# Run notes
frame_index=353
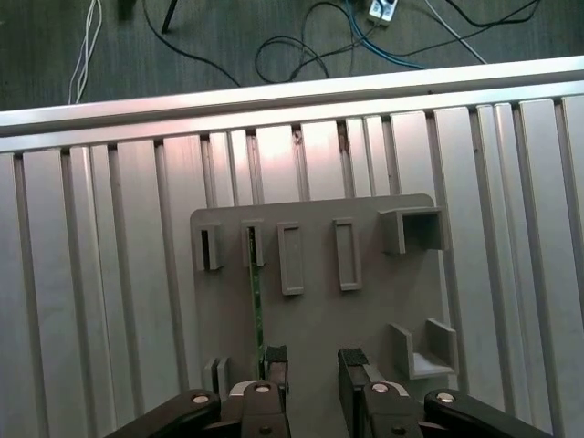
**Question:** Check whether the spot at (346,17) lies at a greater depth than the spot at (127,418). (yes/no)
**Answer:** yes

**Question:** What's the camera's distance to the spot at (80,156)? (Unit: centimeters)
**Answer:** 30.7 centimetres

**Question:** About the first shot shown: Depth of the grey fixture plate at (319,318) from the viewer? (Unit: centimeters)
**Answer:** 30.1 centimetres

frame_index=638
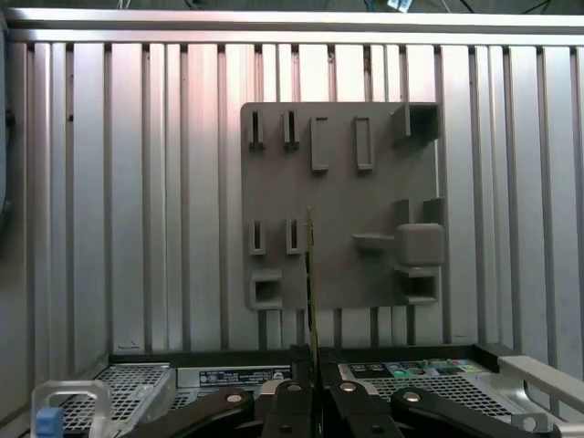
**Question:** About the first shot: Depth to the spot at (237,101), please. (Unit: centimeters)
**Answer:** 31.1 centimetres

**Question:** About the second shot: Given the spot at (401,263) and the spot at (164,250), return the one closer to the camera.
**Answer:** the spot at (401,263)

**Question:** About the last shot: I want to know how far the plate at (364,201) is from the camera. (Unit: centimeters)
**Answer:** 38.0 centimetres

